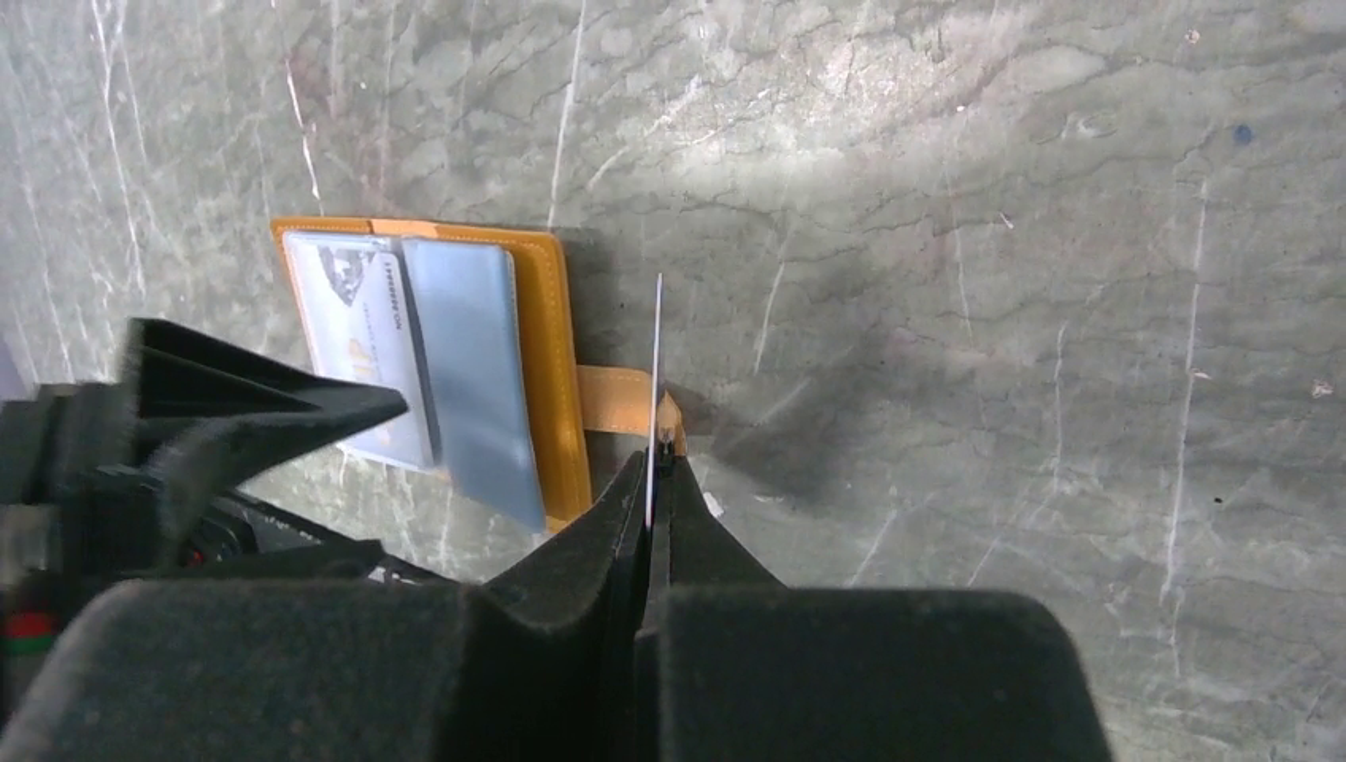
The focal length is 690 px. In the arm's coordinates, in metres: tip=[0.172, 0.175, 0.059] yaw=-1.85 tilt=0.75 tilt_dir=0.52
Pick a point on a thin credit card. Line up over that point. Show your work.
Thin credit card: at (656, 357)
Where the gripper would land: (767, 390)
Error right in the picture ≈ -0.033 m
Error up in the picture ≈ 0.004 m
Picture right, in the arm's axes = (cos(yaw), sin(yaw)) = (cos(-1.85), sin(-1.85)) = (-0.276, -0.961)
Picture up, in the arm's axes = (-sin(yaw), cos(yaw)) = (0.961, -0.276)
Move = error right × picture right + error up × picture up = -0.033 × (-0.276, -0.961) + 0.004 × (0.961, -0.276) = (0.013, 0.031) m
Goal = tip + move = (0.172, 0.175) + (0.013, 0.031) = (0.185, 0.206) m
Distance to move = √(0.013² + 0.031²) = 0.034 m
Lined up before the move (within 0.02 m)? 0.034 ≥ 0.02, so no
